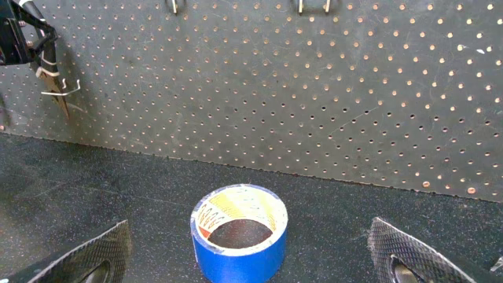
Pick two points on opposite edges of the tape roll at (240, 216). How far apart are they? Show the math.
Actual size ≈ 8.4 cm
Edge pixels: (192, 233), (286, 233)
Size in pixels = 286 − 192 = 94 px
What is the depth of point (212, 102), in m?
0.361
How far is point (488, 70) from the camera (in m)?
0.264
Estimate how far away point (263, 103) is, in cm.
34.3
